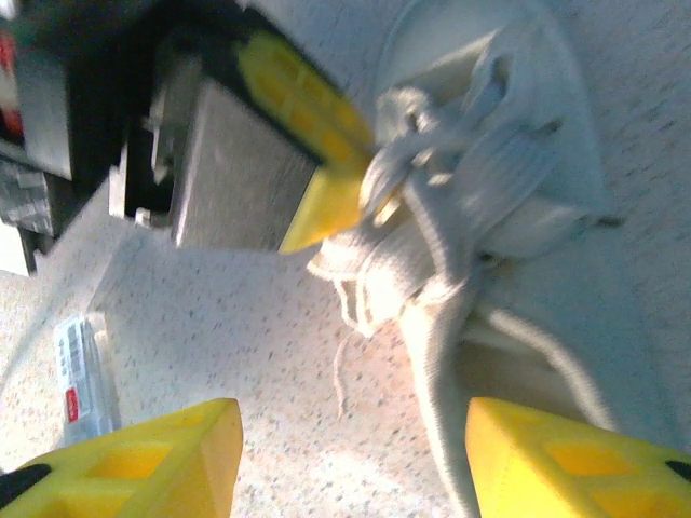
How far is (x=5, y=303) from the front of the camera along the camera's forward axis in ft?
1.344

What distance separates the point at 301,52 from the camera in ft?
0.447

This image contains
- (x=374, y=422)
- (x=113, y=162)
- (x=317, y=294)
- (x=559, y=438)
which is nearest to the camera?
(x=559, y=438)

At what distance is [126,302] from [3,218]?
0.245 metres

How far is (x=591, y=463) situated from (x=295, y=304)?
0.191 meters

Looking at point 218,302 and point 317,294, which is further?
point 218,302

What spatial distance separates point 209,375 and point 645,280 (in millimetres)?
241

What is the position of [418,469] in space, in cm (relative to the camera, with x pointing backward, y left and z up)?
(-20.0, -3.4, -9.8)

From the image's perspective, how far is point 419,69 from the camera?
17.4 cm

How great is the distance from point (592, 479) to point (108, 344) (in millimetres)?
345

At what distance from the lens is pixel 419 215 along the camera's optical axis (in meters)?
0.117

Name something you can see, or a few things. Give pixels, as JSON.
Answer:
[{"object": "shoe", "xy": [518, 141]}]

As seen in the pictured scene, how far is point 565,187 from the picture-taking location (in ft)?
0.449

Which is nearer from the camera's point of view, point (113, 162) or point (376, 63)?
point (113, 162)

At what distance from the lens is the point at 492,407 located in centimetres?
8.3

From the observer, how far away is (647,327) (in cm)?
16.6

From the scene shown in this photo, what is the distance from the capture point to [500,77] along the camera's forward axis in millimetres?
153

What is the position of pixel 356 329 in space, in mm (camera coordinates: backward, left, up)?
(-226, -5, -35)
